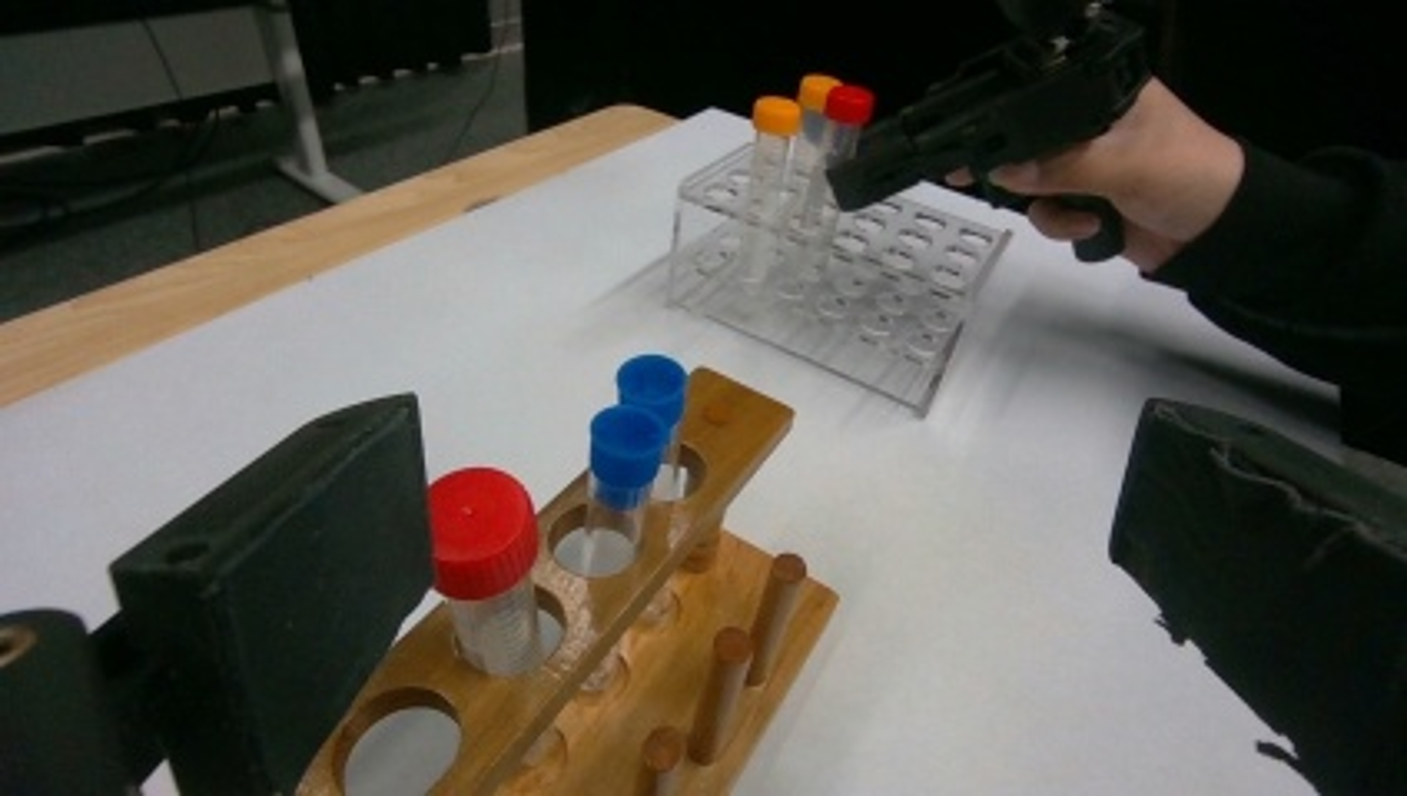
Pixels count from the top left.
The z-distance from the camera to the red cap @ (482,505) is 12.2 centimeters.
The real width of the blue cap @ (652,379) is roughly 1.5 centimeters.
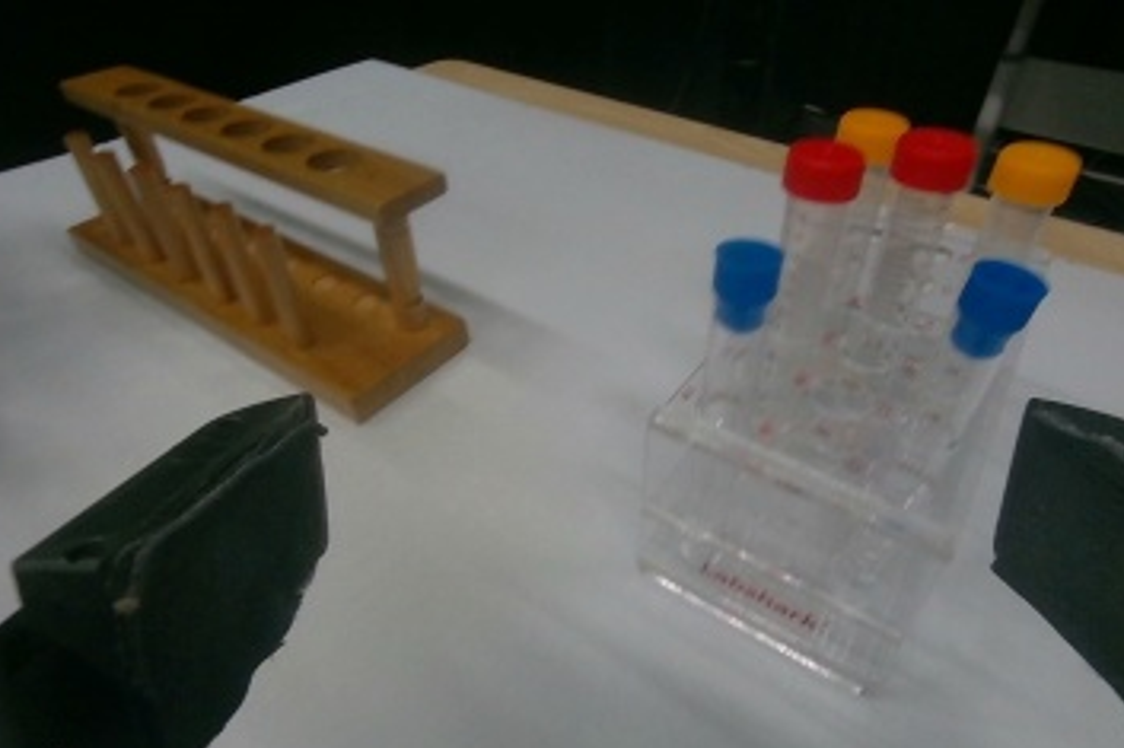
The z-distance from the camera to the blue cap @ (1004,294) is 15.1 centimeters.
